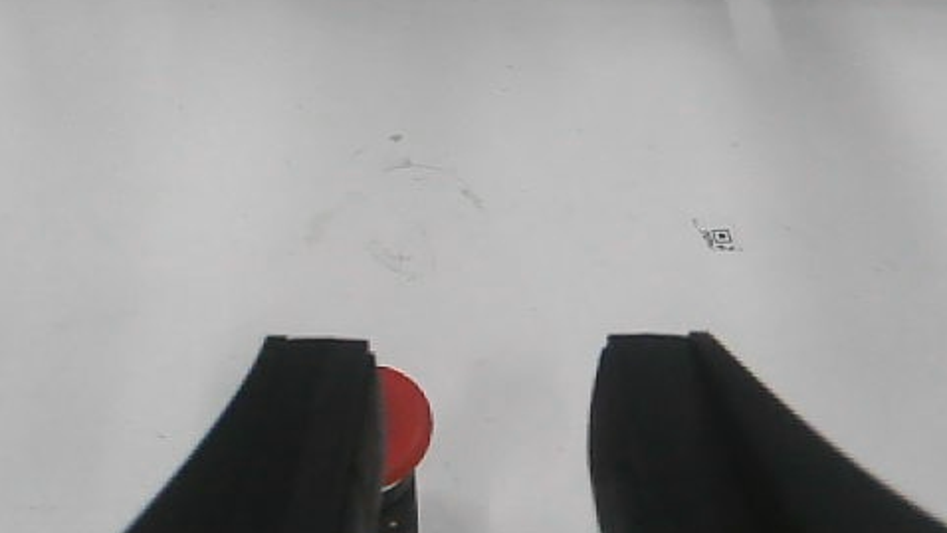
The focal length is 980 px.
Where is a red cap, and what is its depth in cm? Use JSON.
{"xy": [407, 413], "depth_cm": 28.2}
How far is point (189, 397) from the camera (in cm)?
36.8
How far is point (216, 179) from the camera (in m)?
0.450
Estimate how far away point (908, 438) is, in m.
0.378
